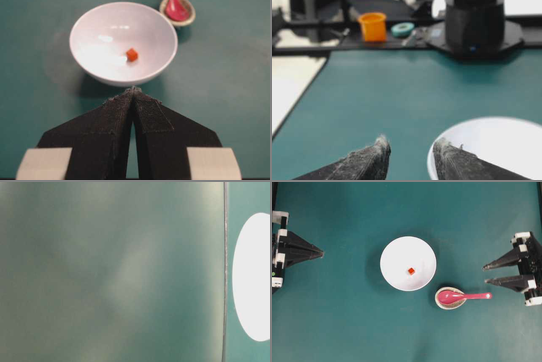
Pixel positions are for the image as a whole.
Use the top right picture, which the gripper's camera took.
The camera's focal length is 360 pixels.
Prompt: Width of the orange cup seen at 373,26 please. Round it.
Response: Around 6 centimetres, I'd say.

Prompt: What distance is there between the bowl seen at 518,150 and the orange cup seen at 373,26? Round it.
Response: 51 centimetres or so.

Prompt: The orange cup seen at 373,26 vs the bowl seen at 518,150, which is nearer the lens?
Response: The closer one is the bowl.

